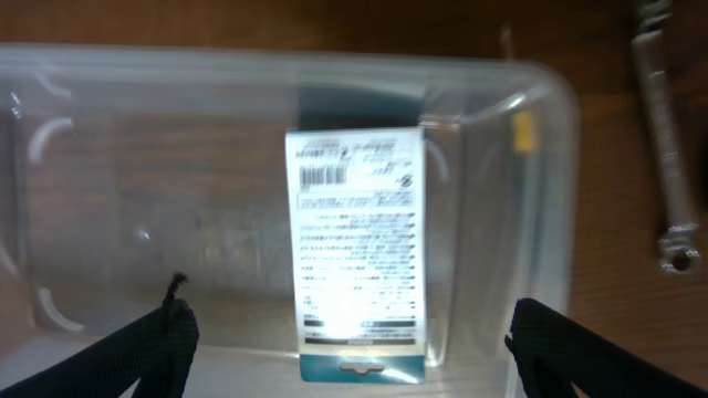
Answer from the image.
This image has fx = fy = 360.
Is 400 mm more than the distance from the fingertips to the metal wrench?
yes
